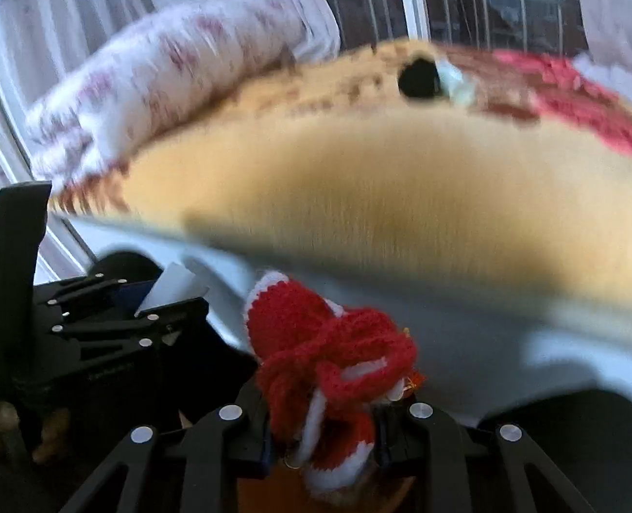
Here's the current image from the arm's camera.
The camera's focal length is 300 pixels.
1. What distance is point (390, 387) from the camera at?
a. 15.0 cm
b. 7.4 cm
b
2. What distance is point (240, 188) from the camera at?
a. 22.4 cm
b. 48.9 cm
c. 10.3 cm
a
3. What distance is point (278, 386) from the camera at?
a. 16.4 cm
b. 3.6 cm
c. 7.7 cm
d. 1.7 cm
c
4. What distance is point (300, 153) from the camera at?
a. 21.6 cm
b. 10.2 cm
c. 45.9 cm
a
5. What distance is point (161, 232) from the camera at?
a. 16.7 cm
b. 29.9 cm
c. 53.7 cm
b
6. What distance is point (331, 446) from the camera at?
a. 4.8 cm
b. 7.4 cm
b
